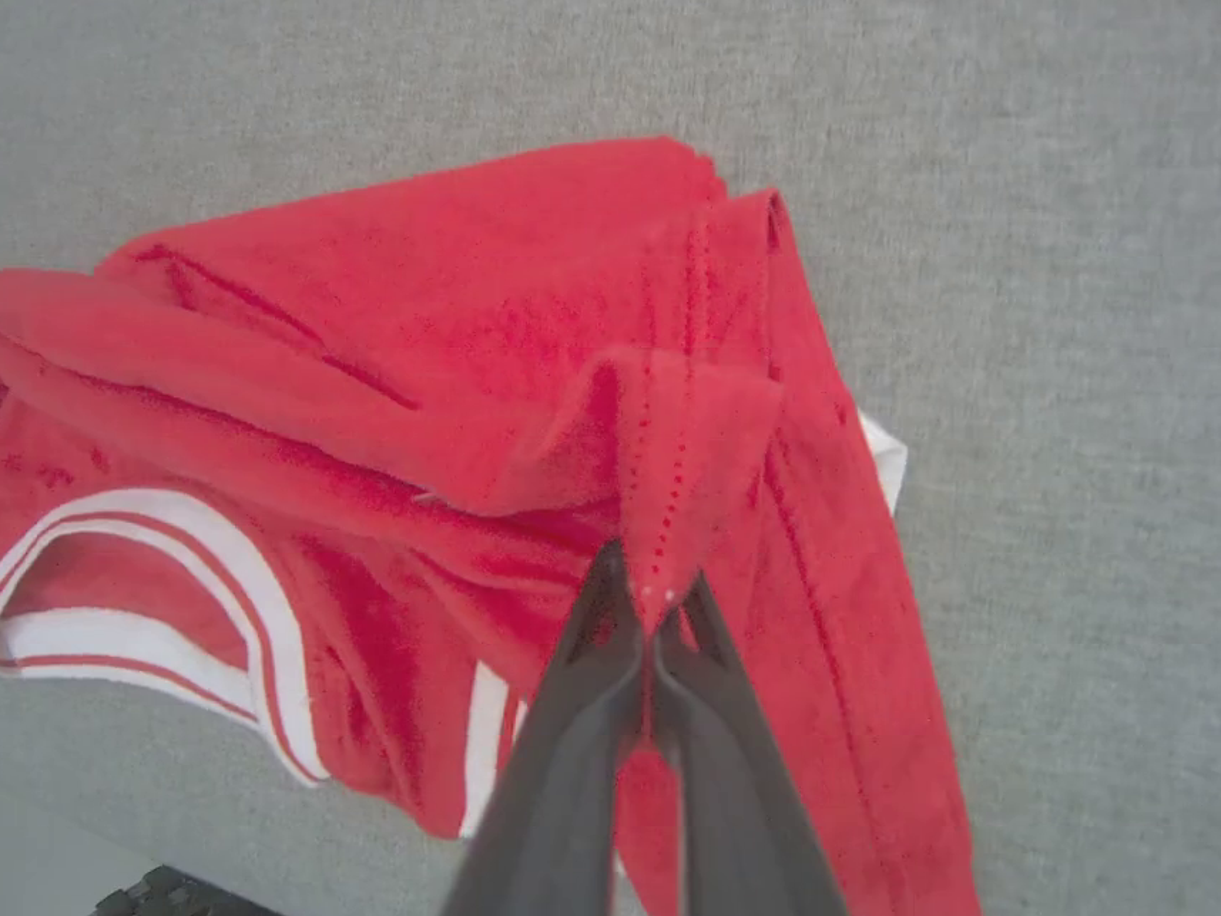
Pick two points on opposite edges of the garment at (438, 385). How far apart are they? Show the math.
Actual size ≈ 17.4 cm
Edges: (294, 775), (524, 154)
Size in pixels = √((524 - 294)² + (775 - 154)²) = 662 px
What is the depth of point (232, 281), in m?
0.193
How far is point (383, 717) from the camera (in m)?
0.175
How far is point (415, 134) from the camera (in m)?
0.198
